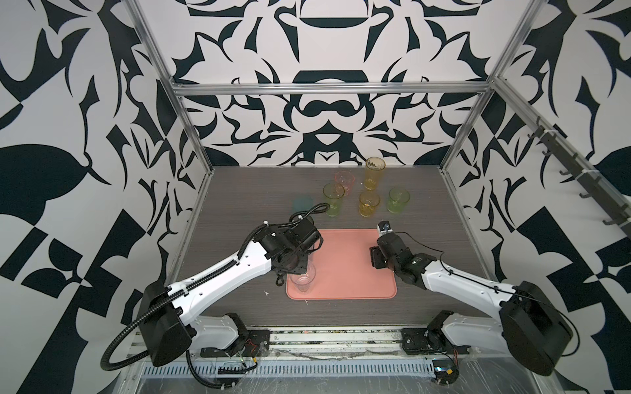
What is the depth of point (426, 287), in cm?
60.7
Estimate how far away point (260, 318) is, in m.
0.81
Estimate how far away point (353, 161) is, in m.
1.27
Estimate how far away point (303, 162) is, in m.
1.26
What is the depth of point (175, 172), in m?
1.01
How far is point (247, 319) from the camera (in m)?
0.81
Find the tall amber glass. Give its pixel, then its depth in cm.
(373, 173), 111.8 cm
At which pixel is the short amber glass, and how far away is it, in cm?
(368, 203), 107.8 cm
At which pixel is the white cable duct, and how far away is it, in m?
(338, 370), 0.716 m
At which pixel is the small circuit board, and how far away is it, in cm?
(446, 373), 71.5 cm
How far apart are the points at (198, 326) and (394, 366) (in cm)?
56.3
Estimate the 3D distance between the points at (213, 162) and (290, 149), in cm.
41.0
